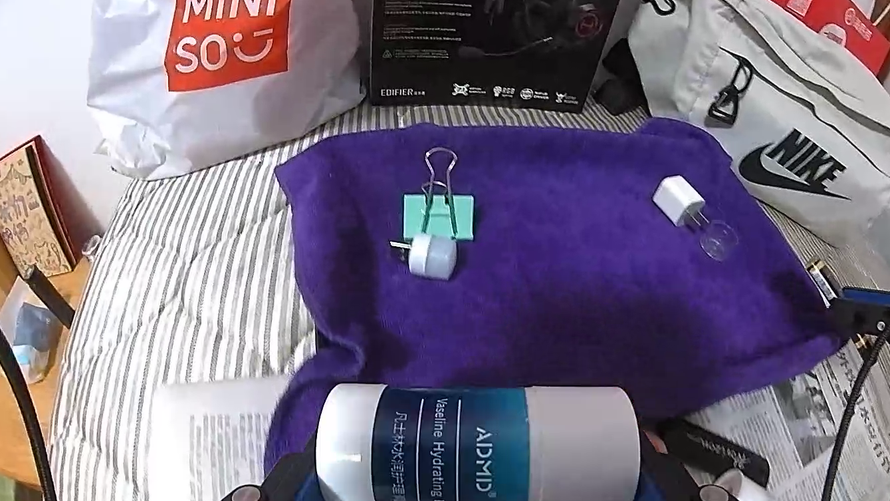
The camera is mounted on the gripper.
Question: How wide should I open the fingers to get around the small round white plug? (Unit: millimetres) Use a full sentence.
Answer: Side to side, the width of the small round white plug is about 26 mm.

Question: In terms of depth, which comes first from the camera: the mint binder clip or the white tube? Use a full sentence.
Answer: In the depth comparison of the mint binder clip and the white tube, the closer one is the white tube.

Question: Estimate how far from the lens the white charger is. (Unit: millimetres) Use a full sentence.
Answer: The white charger appears at a camera distance of 274 mm.

